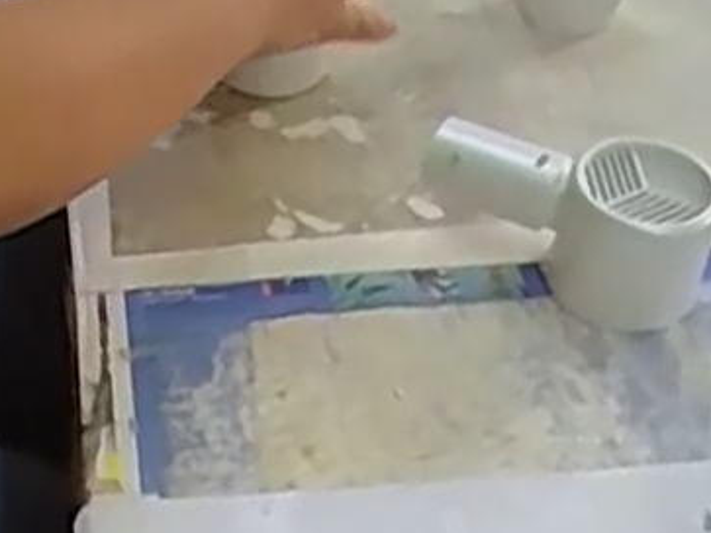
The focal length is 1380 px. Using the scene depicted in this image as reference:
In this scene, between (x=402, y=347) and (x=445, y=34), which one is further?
(x=445, y=34)

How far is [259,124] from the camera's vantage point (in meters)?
0.64

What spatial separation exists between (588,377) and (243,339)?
13.2 cm

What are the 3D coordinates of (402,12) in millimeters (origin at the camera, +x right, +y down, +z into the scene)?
(24, -132, 721)

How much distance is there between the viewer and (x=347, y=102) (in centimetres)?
67.8

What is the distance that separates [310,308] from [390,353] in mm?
40

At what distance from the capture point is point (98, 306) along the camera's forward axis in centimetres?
54.0

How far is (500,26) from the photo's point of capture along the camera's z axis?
28.79 inches

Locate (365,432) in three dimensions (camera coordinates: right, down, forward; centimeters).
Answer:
(0.3, 6.0, 50.2)

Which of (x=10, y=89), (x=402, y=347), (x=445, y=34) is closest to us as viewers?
(x=10, y=89)

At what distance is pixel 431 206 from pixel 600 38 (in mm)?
173

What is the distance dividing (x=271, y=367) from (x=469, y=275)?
0.10 metres

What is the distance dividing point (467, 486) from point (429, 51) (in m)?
0.27

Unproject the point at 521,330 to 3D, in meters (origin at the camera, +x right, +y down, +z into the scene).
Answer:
(0.065, 0.025, 0.555)

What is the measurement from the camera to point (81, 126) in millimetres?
434

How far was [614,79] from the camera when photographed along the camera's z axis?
68.1 centimetres

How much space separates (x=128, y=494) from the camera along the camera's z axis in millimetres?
475

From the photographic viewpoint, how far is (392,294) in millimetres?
561

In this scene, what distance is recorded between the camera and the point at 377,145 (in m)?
0.64

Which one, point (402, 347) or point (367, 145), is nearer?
point (402, 347)

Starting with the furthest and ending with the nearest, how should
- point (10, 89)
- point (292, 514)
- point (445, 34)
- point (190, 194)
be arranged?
point (445, 34) > point (190, 194) > point (292, 514) > point (10, 89)

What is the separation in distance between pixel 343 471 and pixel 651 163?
0.590ft

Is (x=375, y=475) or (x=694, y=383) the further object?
(x=694, y=383)
